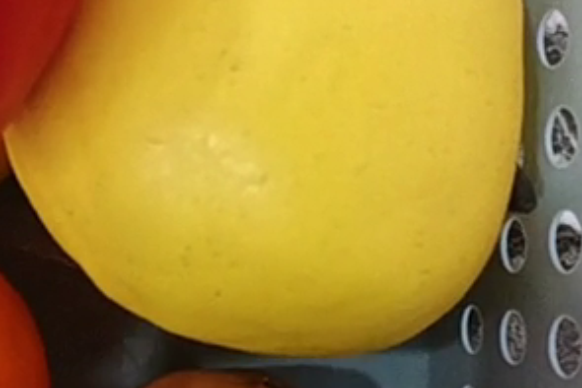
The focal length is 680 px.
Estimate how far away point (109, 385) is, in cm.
12.9
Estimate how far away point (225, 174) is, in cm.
6.5
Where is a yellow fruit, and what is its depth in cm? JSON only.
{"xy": [265, 136], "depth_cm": 6.4}
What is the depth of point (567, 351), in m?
0.09
